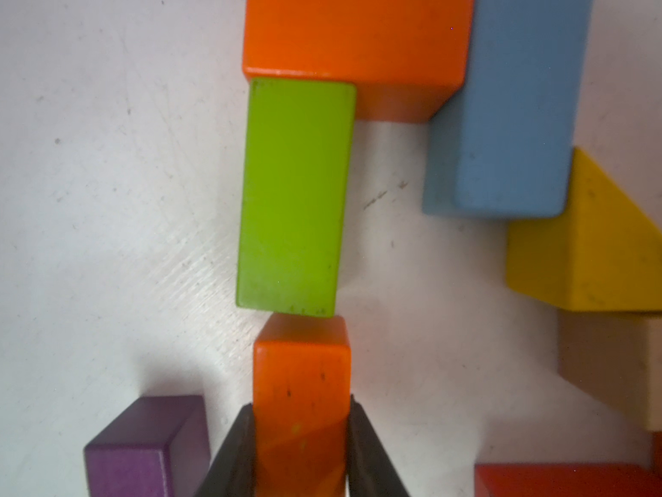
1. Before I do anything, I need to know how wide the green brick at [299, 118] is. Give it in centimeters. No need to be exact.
Roughly 3 centimeters.
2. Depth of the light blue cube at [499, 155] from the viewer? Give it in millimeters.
Approximately 79 millimeters.
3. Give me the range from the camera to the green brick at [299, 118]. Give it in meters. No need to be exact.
Around 0.08 meters.
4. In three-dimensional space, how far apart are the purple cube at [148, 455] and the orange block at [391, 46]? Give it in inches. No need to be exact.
Straight line: 6 inches.
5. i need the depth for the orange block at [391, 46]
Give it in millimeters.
Its depth is about 78 millimeters.
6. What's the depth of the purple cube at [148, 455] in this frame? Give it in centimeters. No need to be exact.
It's 10 centimeters away.
